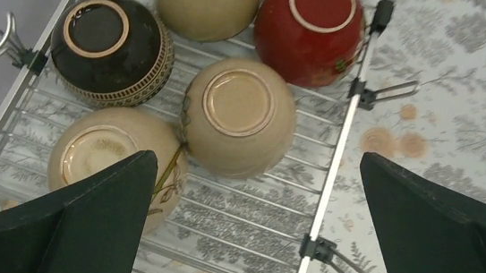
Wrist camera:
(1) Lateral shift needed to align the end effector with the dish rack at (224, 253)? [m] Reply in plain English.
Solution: To be in line with the dish rack at (224, 253), the fingertips should slide 0.037 m to the left.
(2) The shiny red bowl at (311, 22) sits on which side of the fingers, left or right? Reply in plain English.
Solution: In the photo, the shiny red bowl at (311, 22) is found to the right of the gripper.
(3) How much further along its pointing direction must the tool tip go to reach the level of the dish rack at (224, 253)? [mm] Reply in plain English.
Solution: Ignoring sideways offset, the dish rack at (224, 253) is ahead of the fingertips along the gripper's axis by 40 mm.
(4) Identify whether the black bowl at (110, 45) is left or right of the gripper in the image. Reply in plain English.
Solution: Relative to the end effector, the black bowl at (110, 45) falls on the left.
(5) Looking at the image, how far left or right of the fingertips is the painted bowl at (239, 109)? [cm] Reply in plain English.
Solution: Lining my fingers up with the painted bowl at (239, 109) takes a sideways move of 1.7 cm to the left.
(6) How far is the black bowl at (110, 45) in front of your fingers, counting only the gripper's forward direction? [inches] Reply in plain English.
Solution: The along-axis distance from the fingertips to the black bowl at (110, 45) works out to 5.8 in.
